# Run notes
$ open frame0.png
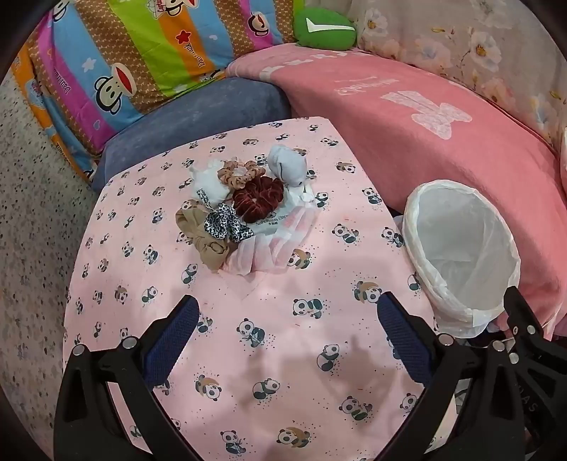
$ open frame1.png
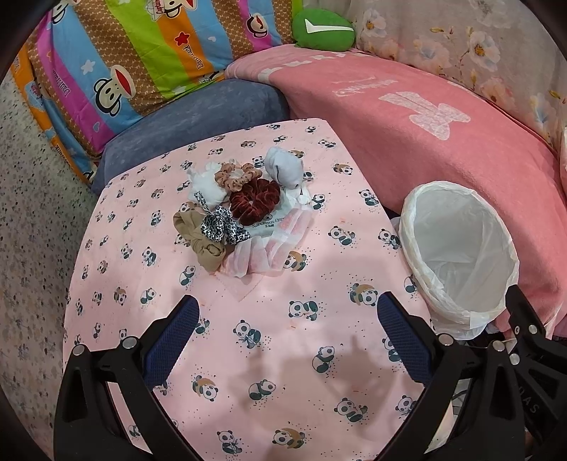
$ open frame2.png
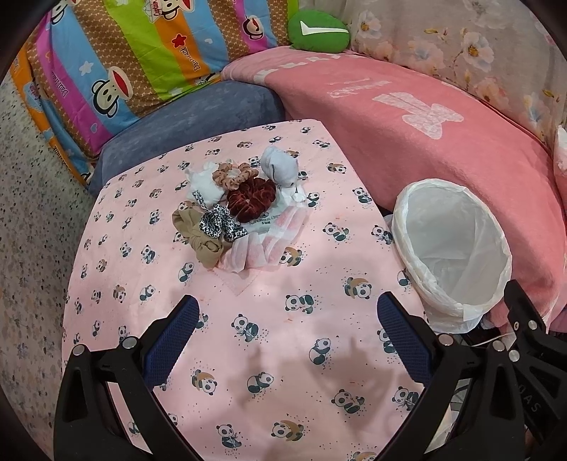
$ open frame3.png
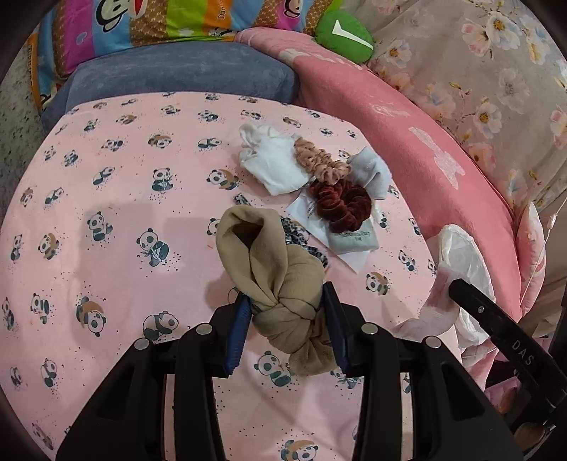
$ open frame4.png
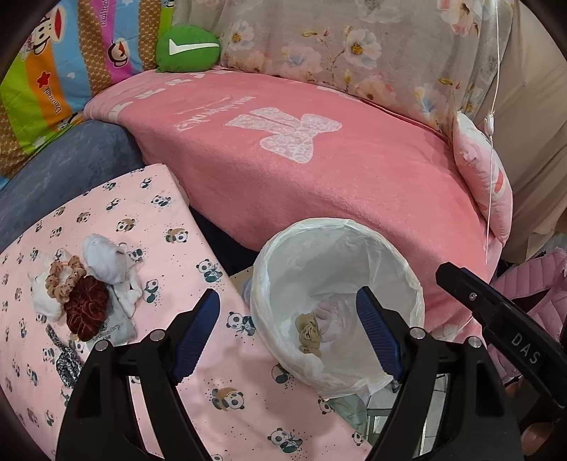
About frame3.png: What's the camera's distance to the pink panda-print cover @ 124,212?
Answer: Roughly 17.3 centimetres from the viewpoint.
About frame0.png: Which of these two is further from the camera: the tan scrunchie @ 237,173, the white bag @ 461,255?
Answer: Looks like the white bag.
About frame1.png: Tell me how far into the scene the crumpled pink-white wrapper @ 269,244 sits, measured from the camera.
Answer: About 28.4 centimetres.
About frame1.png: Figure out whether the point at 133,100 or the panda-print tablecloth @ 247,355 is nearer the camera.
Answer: Looks like the panda-print tablecloth @ 247,355.
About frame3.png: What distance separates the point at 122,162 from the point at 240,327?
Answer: Straight line: 24.8 centimetres.
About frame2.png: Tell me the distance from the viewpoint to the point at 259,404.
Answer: Close to 18.7 centimetres.
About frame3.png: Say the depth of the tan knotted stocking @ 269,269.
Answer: Depth: 10.6 centimetres.
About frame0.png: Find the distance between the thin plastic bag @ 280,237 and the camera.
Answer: The thin plastic bag @ 280,237 sits about 28.4 centimetres away.
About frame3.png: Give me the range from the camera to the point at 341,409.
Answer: 14.8 centimetres.
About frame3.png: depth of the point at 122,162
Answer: Maybe 19.8 centimetres.
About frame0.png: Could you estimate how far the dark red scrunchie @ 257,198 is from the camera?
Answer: It's roughly 28.8 centimetres from the lens.
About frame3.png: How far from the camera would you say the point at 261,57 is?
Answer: It's 57.3 centimetres away.
